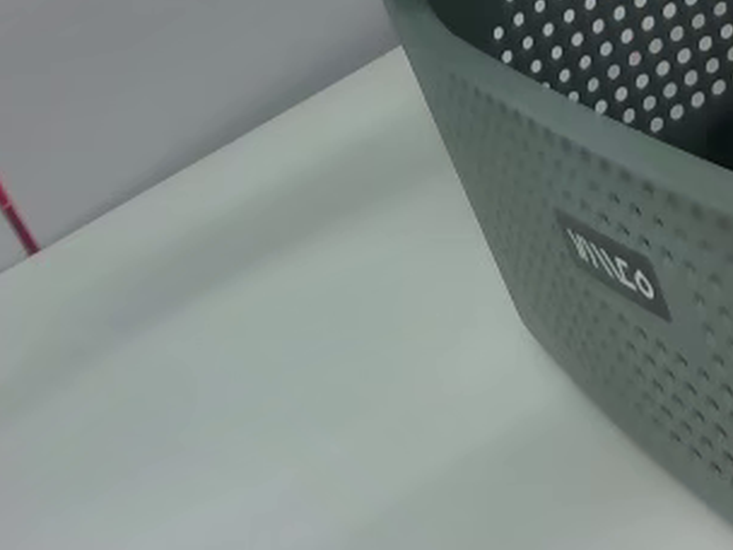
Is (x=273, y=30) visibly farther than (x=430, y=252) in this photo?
Yes

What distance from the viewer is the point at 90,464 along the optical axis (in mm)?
646

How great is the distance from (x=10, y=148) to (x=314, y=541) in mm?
383

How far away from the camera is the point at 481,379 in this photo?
1.910 ft

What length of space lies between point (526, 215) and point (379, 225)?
243mm

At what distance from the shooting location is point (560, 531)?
49.7cm

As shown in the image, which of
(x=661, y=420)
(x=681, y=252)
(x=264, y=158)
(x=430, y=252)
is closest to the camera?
(x=681, y=252)

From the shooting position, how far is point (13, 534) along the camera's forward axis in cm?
62.5

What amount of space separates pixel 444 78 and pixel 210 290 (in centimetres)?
28.6

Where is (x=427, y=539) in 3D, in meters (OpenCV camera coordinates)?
(0.022, 0.094, 0.518)

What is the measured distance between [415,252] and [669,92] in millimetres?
137

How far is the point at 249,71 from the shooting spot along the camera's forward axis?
2.862 feet

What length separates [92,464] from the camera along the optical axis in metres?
0.645

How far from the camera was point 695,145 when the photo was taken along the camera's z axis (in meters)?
0.627

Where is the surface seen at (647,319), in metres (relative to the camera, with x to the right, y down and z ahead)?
(0.081, 0.013, 0.428)

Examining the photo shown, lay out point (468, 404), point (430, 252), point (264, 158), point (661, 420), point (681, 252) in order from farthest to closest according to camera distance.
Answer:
point (264, 158)
point (430, 252)
point (468, 404)
point (661, 420)
point (681, 252)

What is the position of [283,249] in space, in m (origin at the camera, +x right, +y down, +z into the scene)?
(-0.042, -0.013, 0.735)

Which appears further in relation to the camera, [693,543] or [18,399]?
[18,399]

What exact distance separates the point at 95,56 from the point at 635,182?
20.19 inches

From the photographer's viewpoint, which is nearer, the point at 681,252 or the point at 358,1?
the point at 681,252

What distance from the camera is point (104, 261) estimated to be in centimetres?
80.9

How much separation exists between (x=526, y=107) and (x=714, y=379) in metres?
0.091

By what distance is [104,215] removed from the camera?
0.869 m
